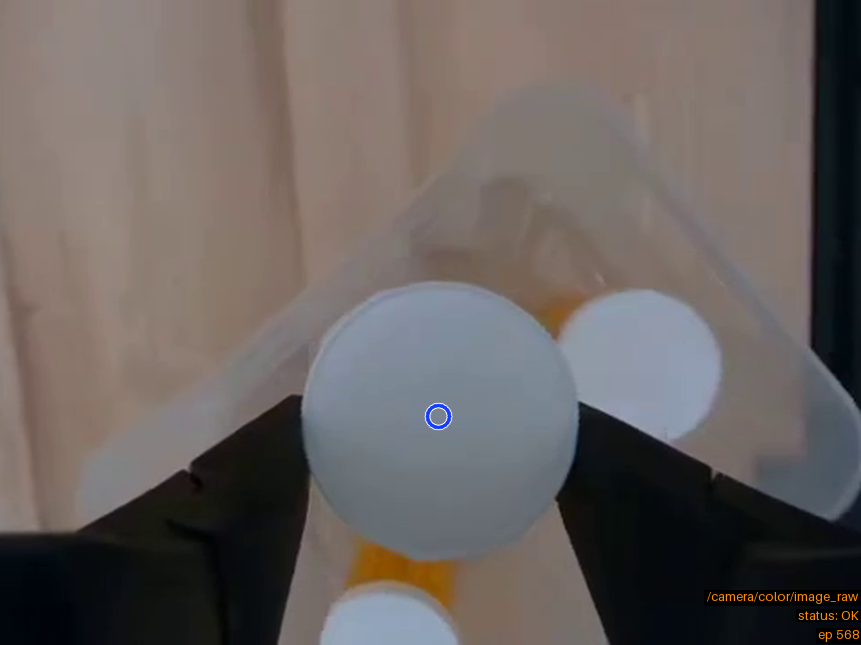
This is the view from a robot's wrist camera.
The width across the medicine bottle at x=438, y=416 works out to 4.4 centimetres.
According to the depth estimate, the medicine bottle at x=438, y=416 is 9.3 centimetres from the camera.
